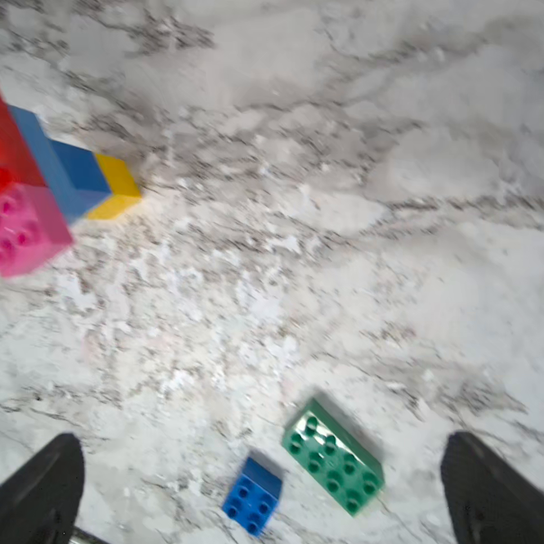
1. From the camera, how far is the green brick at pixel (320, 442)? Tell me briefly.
Looking through the camera, the green brick at pixel (320, 442) is about 24.7 cm away.
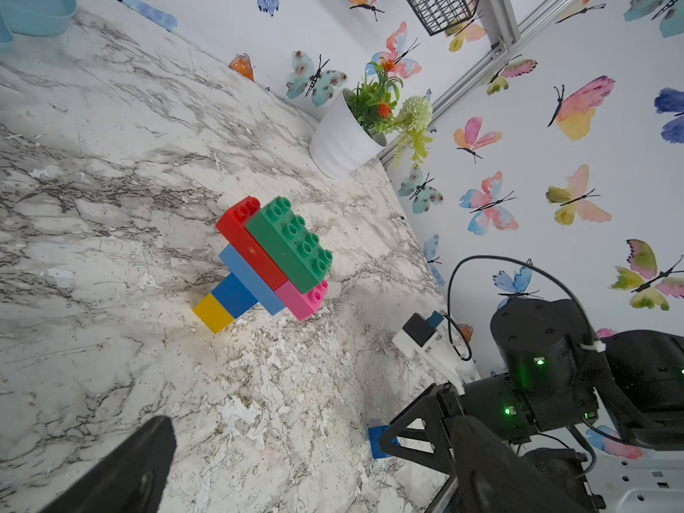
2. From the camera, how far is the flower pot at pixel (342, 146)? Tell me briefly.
Looking through the camera, the flower pot at pixel (342, 146) is about 53.7 cm away.
